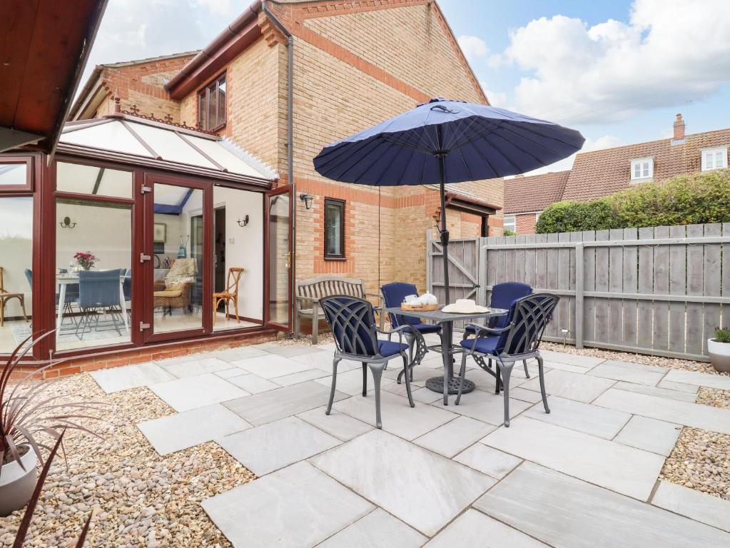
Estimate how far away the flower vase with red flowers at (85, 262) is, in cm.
521.9
